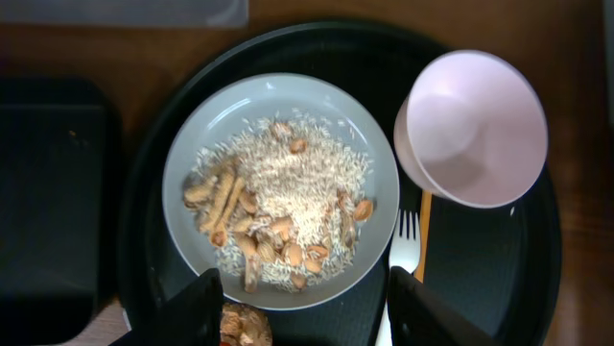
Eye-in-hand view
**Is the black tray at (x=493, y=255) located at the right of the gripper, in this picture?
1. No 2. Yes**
2

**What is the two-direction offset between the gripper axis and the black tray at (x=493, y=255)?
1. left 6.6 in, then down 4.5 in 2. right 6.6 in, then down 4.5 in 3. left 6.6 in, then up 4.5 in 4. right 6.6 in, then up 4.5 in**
2

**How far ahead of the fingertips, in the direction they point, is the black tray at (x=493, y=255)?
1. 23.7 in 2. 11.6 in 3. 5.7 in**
3

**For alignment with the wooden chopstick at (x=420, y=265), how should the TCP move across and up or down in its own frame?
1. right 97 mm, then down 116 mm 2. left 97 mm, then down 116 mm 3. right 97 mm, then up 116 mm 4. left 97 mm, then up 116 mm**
1

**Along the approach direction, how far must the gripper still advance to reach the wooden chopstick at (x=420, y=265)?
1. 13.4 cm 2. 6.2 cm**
1

